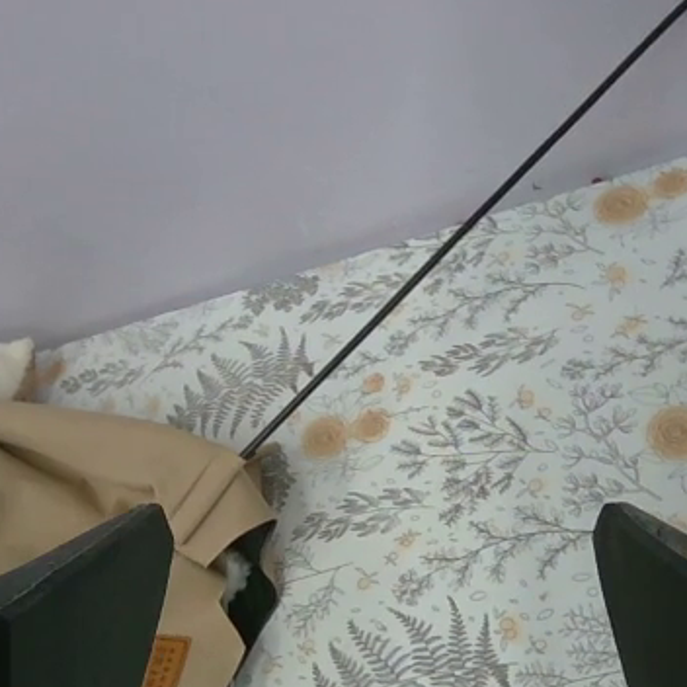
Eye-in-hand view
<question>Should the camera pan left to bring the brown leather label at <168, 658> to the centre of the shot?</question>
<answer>yes</answer>
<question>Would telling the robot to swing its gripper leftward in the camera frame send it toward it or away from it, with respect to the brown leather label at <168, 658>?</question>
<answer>toward it</answer>
